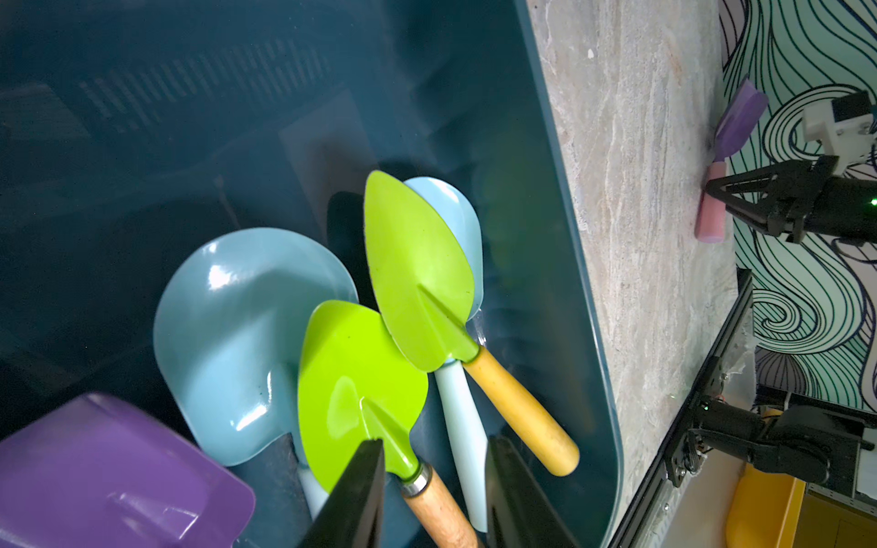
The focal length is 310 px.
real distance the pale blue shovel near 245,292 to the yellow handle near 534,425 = 0.17 metres
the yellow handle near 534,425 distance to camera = 0.19 metres
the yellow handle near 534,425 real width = 0.02 metres
